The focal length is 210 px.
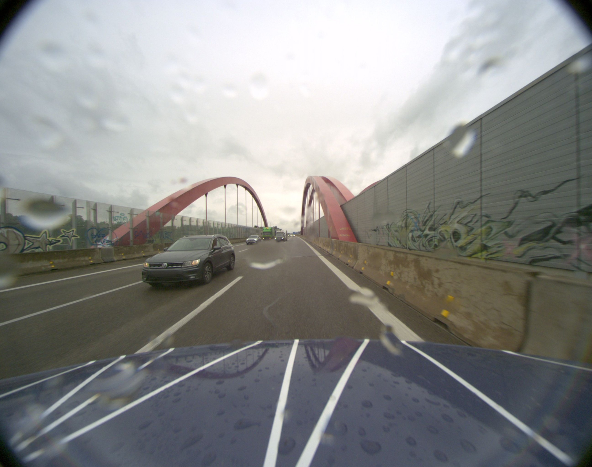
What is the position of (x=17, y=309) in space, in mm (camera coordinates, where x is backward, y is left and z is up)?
(-5330, 7161, -1880)

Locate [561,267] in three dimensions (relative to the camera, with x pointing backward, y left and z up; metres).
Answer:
(-4.04, -5.13, -0.62)

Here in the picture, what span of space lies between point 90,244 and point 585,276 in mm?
21638

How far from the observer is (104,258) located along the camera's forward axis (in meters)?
13.8

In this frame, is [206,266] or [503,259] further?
[206,266]

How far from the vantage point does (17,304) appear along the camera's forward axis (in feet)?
18.9

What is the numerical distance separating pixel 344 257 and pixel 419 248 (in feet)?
10.8

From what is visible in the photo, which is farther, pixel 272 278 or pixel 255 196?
pixel 255 196

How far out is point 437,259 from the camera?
7.73 metres

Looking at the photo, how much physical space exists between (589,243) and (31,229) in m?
20.6

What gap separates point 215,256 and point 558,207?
883cm

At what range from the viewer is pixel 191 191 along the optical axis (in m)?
29.0

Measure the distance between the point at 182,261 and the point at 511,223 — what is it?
8.71 meters

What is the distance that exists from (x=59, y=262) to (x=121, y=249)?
4005 millimetres

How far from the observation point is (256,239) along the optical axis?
34.8 meters

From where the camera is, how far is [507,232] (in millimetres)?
5097

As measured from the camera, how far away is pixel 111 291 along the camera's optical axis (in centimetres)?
674

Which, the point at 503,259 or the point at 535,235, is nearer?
the point at 535,235

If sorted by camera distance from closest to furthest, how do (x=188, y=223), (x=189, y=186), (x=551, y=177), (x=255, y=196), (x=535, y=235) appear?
(x=551, y=177), (x=535, y=235), (x=188, y=223), (x=189, y=186), (x=255, y=196)

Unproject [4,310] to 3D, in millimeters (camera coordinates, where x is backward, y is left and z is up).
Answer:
(-5270, 7422, -1890)

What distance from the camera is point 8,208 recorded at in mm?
10068

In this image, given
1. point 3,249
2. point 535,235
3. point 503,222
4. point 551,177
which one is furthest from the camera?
point 3,249

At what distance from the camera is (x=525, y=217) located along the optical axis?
466 cm
